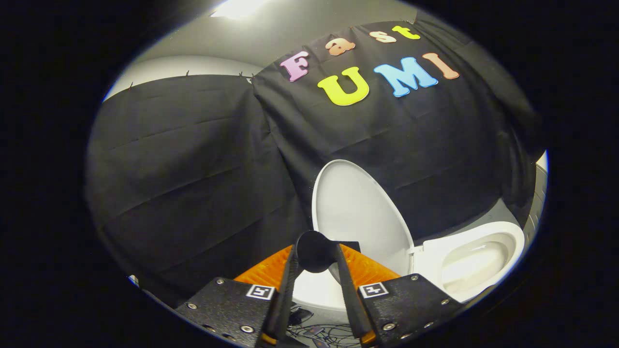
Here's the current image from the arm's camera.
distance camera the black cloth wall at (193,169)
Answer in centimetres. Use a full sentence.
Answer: Measured from the camera, the black cloth wall at (193,169) is 64.0 centimeters away.
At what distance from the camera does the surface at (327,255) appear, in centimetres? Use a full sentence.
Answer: The photo places the surface at (327,255) at a depth of 13.5 centimeters.
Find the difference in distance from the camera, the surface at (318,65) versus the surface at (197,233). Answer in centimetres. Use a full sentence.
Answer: Behind the surface at (197,233), at a greater camera distance, sits the surface at (318,65), by 22.1 centimeters.
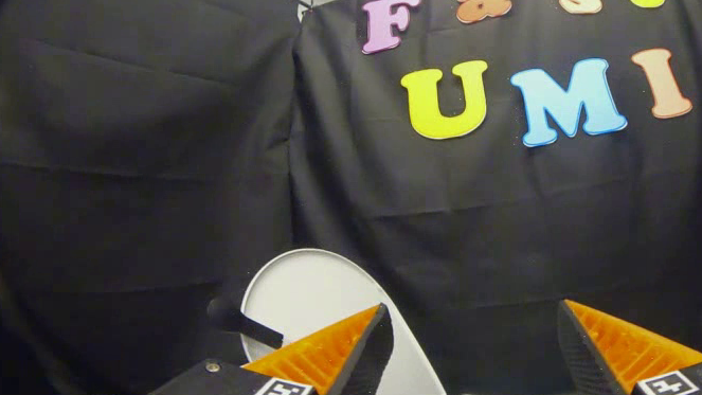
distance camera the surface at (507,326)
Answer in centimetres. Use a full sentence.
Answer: Measured from the camera, the surface at (507,326) is 98.5 centimeters away.
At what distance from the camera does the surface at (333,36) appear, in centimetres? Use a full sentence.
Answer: The photo places the surface at (333,36) at a depth of 129.6 centimeters.
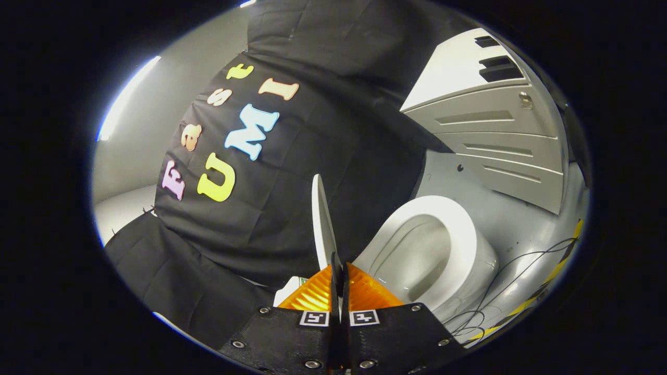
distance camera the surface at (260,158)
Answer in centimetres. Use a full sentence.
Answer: Measured from the camera, the surface at (260,158) is 93.1 centimeters away.
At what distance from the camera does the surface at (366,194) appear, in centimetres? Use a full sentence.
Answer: The photo places the surface at (366,194) at a depth of 106.7 centimeters.
